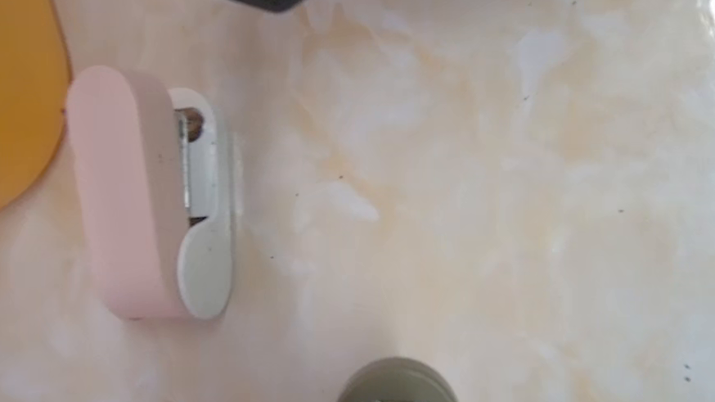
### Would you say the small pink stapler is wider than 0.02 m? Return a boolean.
True

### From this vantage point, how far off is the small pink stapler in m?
About 0.14 m

